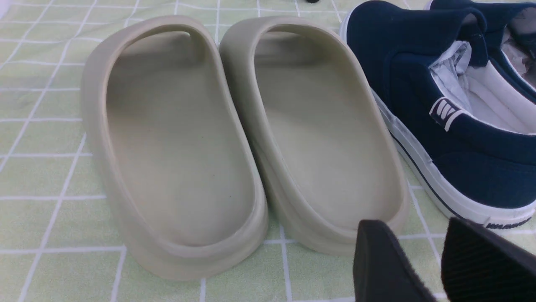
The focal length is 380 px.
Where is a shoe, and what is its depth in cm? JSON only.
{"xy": [173, 156], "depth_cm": 26.0}
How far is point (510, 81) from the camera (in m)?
0.29
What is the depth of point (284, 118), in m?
0.29
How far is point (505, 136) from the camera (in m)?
0.21
